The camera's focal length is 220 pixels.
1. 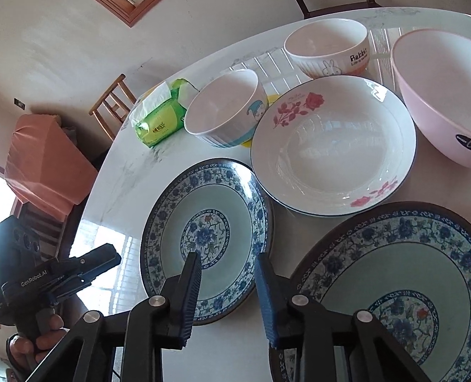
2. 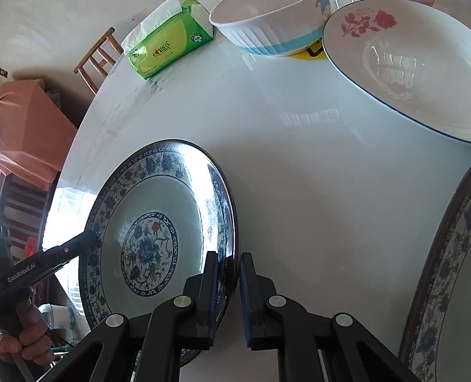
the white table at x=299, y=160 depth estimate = 143 mm
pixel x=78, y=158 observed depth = 393 mm
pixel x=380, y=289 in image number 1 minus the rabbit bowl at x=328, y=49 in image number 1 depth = -123 mm
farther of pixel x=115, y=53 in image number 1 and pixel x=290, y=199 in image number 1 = pixel x=115, y=53 in image number 1
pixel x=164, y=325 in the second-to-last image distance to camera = 65 mm
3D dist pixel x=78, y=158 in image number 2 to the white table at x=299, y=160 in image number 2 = 466 mm
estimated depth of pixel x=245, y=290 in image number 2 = 86 mm
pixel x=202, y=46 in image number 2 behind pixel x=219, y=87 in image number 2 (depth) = 57 mm
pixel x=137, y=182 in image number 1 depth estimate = 426 mm
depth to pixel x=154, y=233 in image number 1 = 293 mm
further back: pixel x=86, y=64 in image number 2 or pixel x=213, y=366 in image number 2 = pixel x=86, y=64 in image number 2
